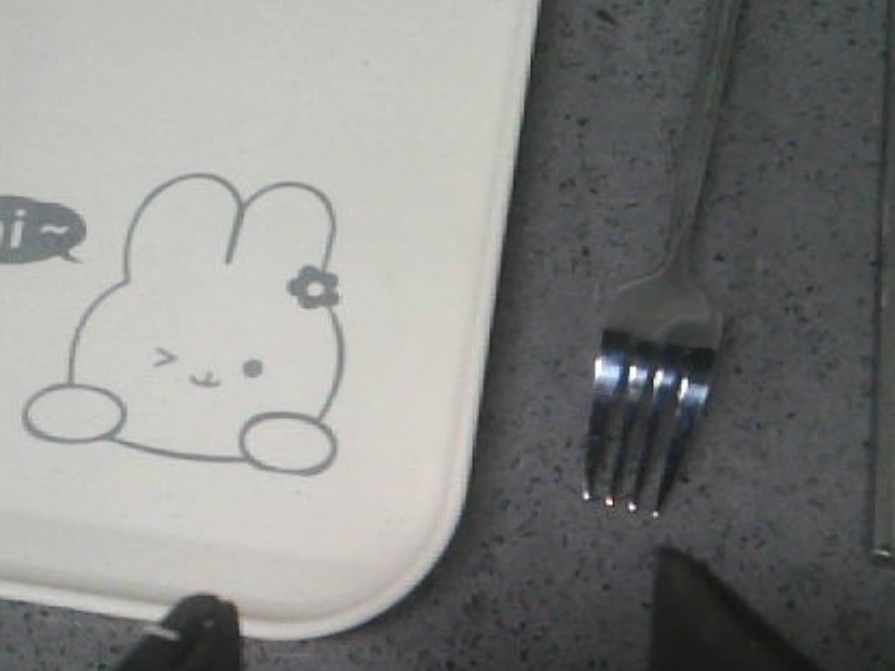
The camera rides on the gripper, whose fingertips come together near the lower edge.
**Teleop check — nudging the hand 30 cm forward, would it still be short of the fork handle at (699, 149)? (yes/no)**
No.

**what's the in-plane offset to the fork handle at (699, 149) from the tool tip's line**
Slide 6.0 cm right and 3.2 cm up.

